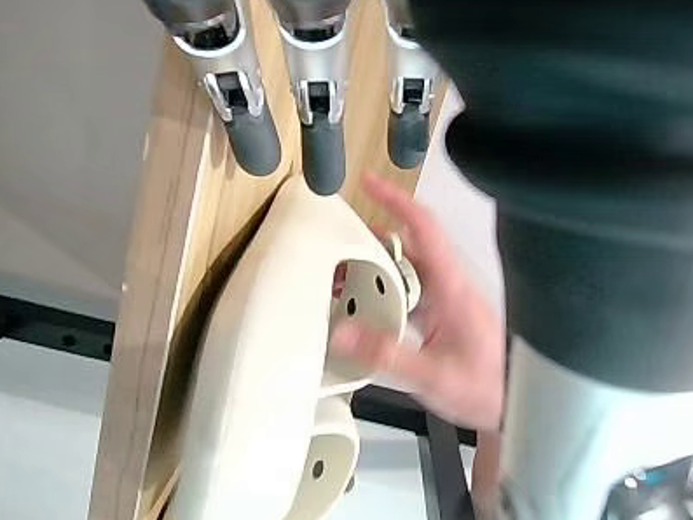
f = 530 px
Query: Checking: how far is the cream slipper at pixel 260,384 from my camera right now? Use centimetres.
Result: Close to 13 centimetres.
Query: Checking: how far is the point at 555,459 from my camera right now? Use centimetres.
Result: Close to 6 centimetres.
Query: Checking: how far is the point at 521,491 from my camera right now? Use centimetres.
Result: Close to 7 centimetres.
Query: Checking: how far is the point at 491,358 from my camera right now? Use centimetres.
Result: Close to 24 centimetres.
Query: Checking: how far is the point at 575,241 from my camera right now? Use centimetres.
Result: Close to 5 centimetres.
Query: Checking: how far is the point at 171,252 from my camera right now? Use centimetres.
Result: Close to 11 centimetres.
